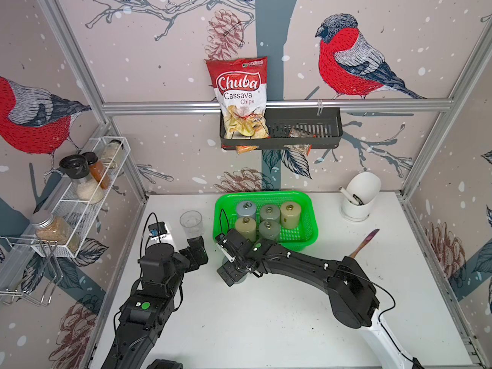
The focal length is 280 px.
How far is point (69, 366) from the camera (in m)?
0.799
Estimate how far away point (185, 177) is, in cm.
121.4
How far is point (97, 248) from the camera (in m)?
0.949
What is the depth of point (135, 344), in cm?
47.7
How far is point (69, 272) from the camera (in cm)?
81.3
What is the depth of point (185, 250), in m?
0.664
